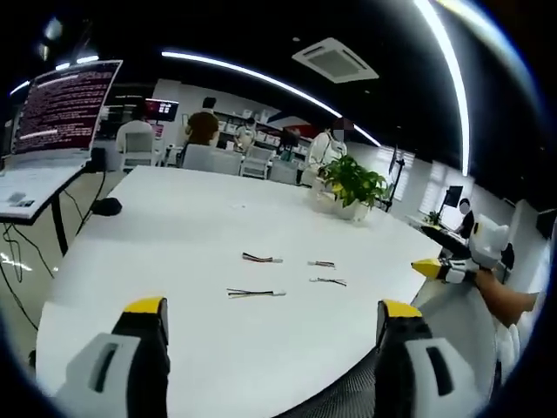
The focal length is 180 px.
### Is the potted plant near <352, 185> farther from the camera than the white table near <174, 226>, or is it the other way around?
The potted plant is deeper.

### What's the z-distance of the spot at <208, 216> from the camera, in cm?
Its depth is about 51 centimeters.

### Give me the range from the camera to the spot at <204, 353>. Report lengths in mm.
The camera is 157 millimeters from the spot at <204, 353>.

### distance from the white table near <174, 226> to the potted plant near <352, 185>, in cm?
Around 80 centimeters, point to point.

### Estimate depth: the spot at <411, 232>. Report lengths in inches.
I'd say 48 inches.

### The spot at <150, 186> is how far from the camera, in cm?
60 centimeters, roughly.

